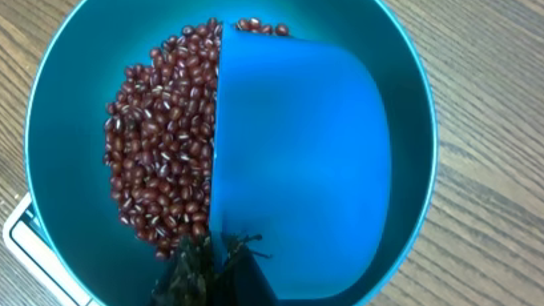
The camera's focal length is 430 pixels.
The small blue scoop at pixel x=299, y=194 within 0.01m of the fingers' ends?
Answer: no
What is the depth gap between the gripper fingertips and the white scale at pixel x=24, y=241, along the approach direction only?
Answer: 13.6cm
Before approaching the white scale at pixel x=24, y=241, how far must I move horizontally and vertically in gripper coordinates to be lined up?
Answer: left by 12.5cm / down by 11.7cm
